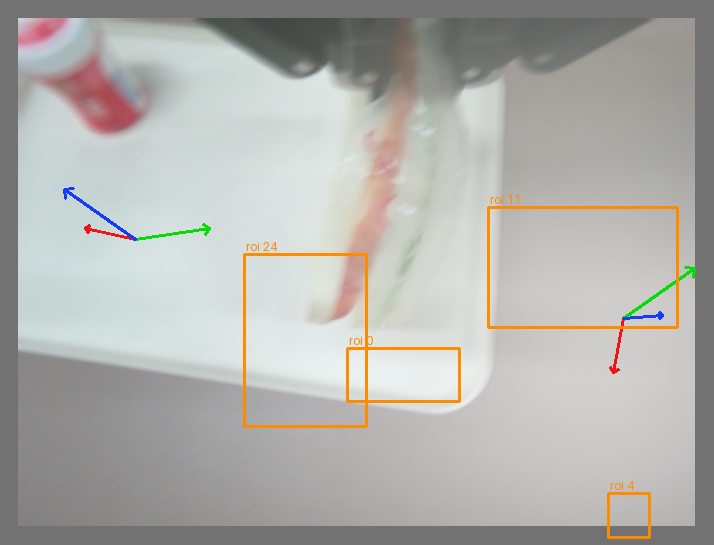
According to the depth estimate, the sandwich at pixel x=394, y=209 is 0.140 meters from the camera.
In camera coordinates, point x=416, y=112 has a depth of 0.125 meters.
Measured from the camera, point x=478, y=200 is 0.294 meters away.
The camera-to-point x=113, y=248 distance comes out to 0.296 meters.
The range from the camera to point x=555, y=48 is 0.099 meters.
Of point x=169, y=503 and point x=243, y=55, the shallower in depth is point x=169, y=503.
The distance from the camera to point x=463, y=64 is 0.109 meters.
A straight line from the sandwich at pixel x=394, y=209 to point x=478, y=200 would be 0.173 meters long.
